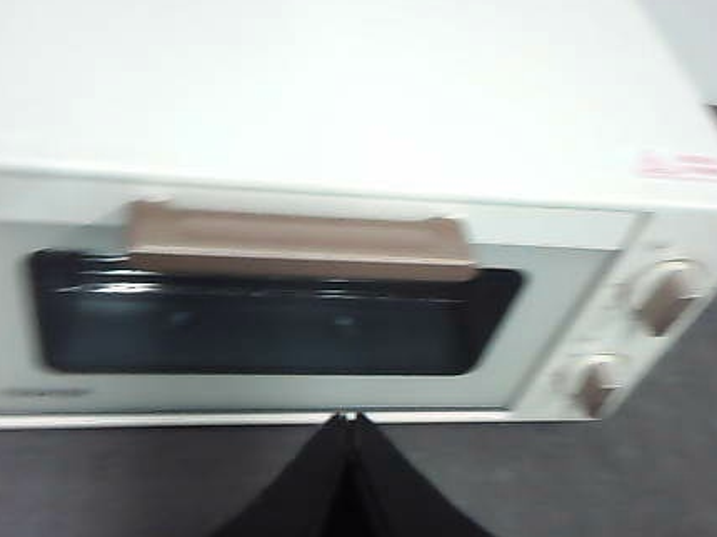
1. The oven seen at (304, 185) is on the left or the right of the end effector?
Left.
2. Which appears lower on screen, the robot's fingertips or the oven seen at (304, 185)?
The robot's fingertips.
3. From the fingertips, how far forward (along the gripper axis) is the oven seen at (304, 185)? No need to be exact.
About 18 cm.
